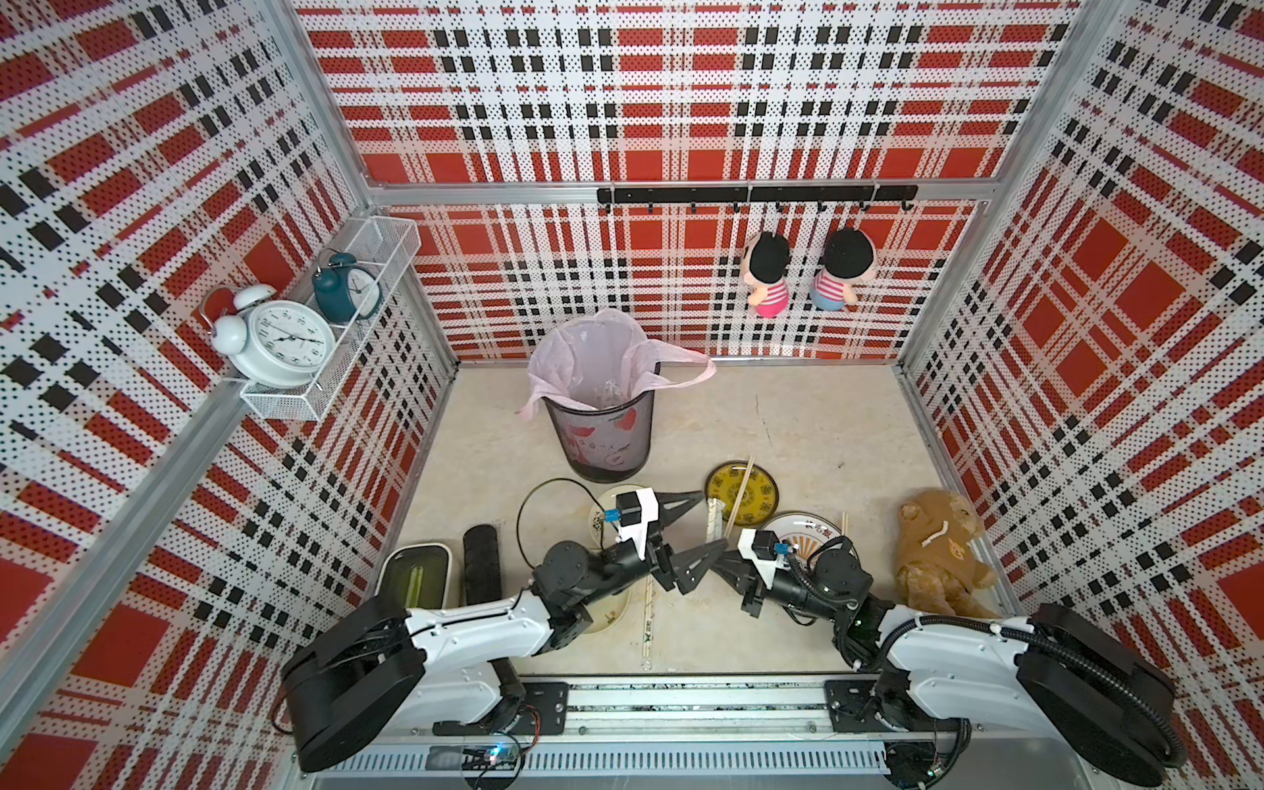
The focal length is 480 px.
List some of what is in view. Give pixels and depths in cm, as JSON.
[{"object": "brown teddy bear", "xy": [938, 569], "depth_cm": 79.6}, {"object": "black mesh trash bin", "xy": [601, 444], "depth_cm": 88.8}, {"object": "white plate orange sunburst", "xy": [804, 531], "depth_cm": 93.4}, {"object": "pink plastic bin liner", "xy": [604, 358], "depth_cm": 96.0}, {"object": "yellow patterned plate", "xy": [760, 501], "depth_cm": 98.3}]
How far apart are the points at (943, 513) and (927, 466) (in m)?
0.207
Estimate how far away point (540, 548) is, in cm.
93.1
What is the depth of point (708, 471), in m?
1.024
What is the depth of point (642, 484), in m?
1.013
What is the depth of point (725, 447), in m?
1.082
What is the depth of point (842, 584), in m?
0.603
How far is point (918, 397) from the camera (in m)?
1.220
